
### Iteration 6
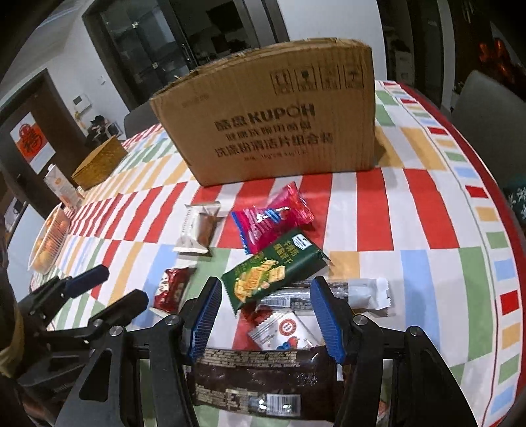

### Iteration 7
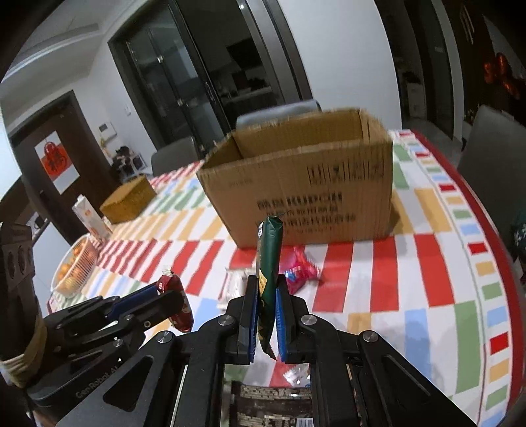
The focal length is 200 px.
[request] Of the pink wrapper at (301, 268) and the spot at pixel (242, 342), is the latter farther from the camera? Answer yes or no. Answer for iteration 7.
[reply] No.
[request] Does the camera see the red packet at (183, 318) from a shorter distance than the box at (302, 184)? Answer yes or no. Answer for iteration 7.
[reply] Yes.
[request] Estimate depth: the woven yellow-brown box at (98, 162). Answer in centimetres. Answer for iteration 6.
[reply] 46.9 centimeters.
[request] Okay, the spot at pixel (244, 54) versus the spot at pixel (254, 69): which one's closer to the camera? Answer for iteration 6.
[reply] It's the spot at pixel (254, 69).
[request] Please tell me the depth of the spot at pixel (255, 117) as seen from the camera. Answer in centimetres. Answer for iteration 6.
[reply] I'd say 18.0 centimeters.
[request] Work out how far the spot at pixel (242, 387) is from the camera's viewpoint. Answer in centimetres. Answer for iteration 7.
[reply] It's about 16.1 centimeters away.
